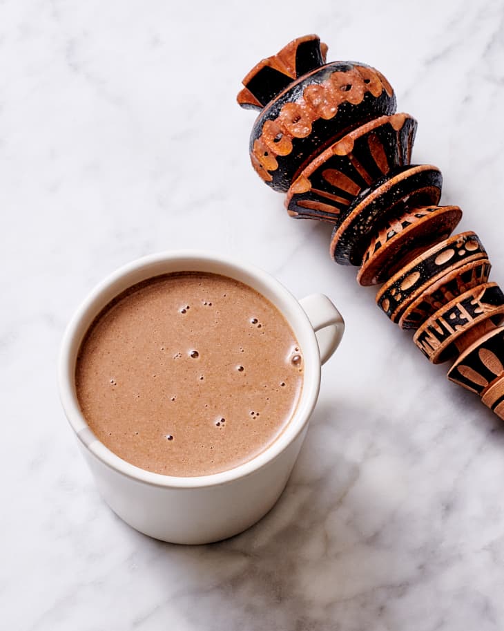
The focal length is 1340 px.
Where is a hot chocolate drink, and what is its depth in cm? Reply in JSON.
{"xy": [189, 373], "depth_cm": 46.4}
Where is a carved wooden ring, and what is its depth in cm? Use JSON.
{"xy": [315, 117], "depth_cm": 50.8}
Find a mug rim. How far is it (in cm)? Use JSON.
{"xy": [232, 272], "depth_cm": 47.6}
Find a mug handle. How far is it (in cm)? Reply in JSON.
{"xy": [324, 323], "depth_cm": 47.9}
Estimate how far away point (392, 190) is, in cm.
50.7
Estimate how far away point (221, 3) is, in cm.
59.2
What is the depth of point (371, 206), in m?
0.507
